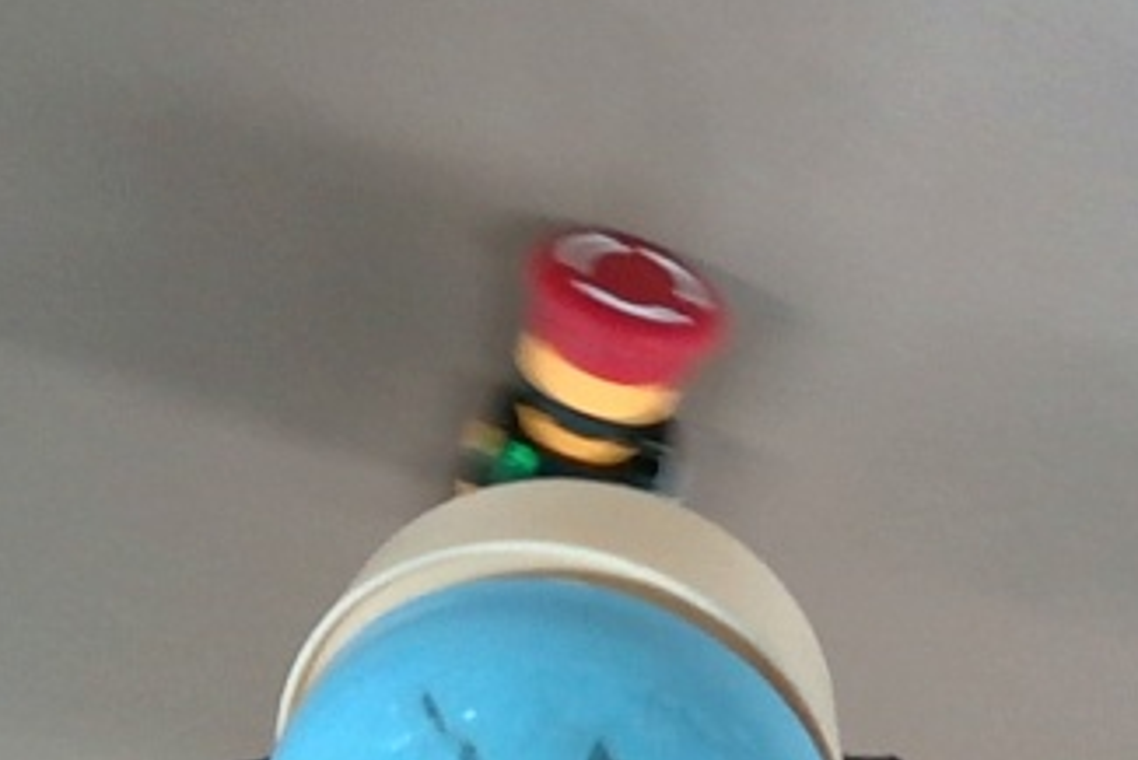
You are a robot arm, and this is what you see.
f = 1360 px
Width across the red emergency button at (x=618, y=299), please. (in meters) 0.038
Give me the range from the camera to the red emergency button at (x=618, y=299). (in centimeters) 25.2
